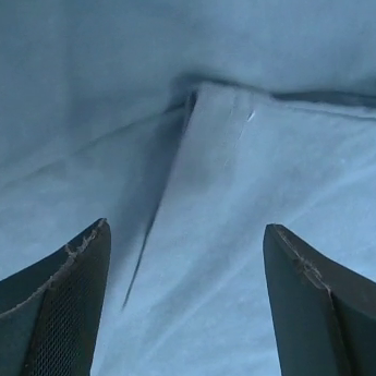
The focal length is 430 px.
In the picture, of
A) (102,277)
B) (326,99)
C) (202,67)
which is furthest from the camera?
(326,99)

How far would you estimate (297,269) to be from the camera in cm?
10.1

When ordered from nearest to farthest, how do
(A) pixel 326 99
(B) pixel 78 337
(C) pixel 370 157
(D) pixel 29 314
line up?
(D) pixel 29 314
(B) pixel 78 337
(A) pixel 326 99
(C) pixel 370 157

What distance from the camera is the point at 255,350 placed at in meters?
0.258

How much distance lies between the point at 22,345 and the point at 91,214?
11.6cm

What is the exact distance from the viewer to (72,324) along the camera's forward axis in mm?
102

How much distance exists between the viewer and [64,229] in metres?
0.186

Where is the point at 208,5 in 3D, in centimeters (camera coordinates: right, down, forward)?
(0.8, -6.9, 15.9)

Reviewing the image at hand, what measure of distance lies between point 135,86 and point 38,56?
0.037 metres

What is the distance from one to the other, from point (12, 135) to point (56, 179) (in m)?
0.024

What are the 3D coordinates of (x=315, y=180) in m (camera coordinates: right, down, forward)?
(0.063, -0.004, 0.210)

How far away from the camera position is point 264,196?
207 millimetres

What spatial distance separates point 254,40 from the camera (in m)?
0.170

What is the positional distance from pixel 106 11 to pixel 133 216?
86 millimetres

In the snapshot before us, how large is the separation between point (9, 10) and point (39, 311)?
0.356ft

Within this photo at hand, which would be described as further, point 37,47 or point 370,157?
point 370,157

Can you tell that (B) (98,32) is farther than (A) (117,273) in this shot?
No

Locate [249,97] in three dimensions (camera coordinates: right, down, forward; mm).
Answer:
(26, -38, 180)

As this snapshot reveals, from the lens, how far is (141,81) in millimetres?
166

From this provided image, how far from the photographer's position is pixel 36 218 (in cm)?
18.0

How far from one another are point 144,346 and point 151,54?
15.2 centimetres

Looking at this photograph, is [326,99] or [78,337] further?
[326,99]

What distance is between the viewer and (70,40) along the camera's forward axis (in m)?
0.152
